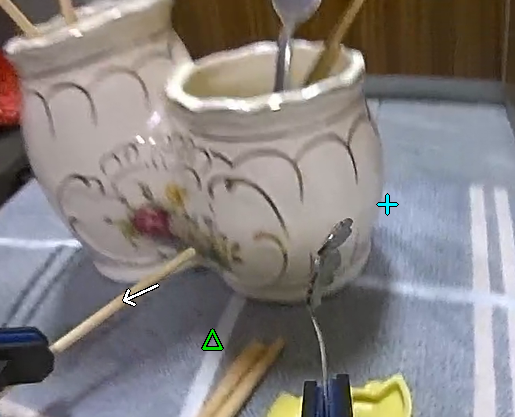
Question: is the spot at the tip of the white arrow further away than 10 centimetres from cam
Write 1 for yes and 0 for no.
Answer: 1

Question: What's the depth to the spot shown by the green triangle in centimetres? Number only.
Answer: 20.6

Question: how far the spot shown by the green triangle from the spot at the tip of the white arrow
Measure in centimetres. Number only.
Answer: 4.3

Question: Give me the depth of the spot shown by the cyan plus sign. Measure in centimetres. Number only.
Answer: 26.1

